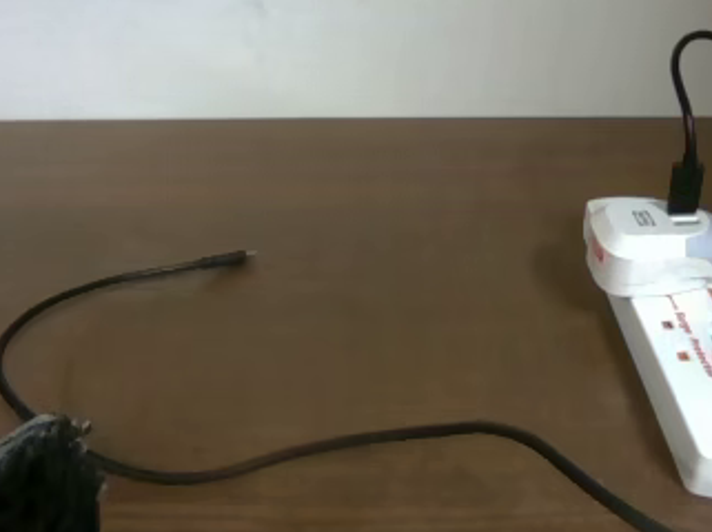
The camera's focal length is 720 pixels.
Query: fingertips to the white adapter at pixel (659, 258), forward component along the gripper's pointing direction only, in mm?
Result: ~243 millimeters
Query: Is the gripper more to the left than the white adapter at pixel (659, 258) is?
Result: yes
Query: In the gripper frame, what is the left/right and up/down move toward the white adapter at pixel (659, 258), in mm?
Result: 111 millimeters right, 108 millimeters down
